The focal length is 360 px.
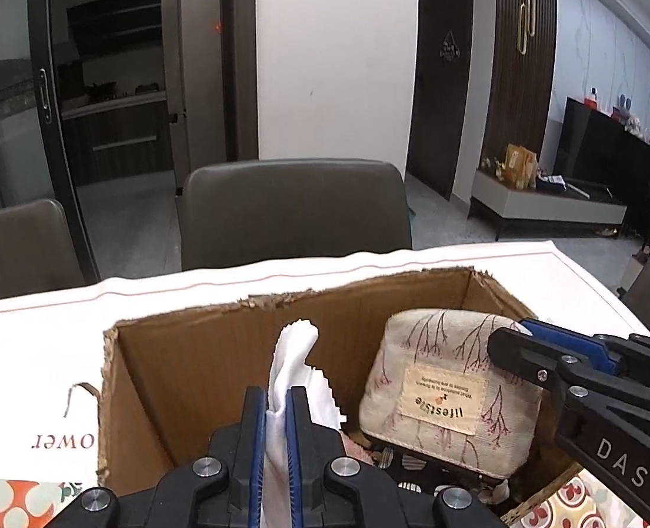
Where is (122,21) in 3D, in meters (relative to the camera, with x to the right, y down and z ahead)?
(-1.634, -2.211, 2.275)

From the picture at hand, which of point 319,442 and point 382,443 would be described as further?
point 382,443

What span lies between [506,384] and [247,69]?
119.3 centimetres

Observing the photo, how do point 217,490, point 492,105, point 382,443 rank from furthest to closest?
1. point 492,105
2. point 382,443
3. point 217,490

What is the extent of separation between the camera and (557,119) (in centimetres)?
236.8

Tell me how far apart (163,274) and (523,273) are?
5.322 ft

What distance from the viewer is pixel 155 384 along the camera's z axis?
18.3 cm

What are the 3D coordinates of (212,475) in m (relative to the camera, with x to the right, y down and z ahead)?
(-0.024, 0.046, 0.067)

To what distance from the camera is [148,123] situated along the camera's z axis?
2661mm

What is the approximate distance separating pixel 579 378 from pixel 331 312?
5.44 inches

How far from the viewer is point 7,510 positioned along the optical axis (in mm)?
155

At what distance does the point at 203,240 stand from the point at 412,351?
1.366 ft

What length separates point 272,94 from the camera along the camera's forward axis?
1129 mm

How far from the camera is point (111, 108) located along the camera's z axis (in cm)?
246.1

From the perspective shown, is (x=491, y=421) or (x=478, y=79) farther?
(x=478, y=79)

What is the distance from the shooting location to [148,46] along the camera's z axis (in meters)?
2.538

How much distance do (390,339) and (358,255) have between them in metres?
0.340

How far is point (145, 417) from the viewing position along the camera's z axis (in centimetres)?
17.7

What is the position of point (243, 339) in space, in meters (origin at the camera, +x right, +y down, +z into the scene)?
(-0.044, 0.041, 0.191)

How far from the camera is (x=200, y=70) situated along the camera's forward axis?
117.6cm

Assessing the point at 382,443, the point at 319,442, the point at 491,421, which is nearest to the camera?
the point at 319,442

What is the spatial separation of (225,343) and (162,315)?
3.8cm

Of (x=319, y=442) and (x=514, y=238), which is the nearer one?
(x=319, y=442)
